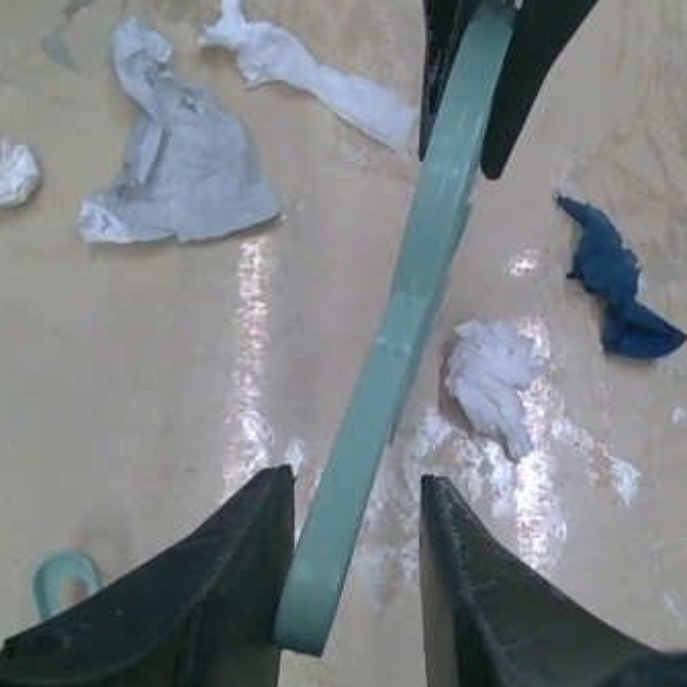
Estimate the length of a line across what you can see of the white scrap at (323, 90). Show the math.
Real size ≈ 12.2 cm
Endpoints: (221, 19), (404, 146)
Apparent size = √((404 − 221)² + (146 − 19)²) = 223 px
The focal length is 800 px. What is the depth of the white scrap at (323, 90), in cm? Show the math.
Distance from the camera = focal length × real size / apparent size = 800 × 12.2 / 223 = 43.8 cm
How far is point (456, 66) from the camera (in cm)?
17.1
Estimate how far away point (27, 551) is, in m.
0.37
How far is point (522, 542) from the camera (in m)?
0.40
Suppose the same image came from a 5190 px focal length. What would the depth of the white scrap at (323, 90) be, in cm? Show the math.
Distance from the camera = focal length × real size / apparent size = 5190 × 12.2 / 223 = 283.9 cm
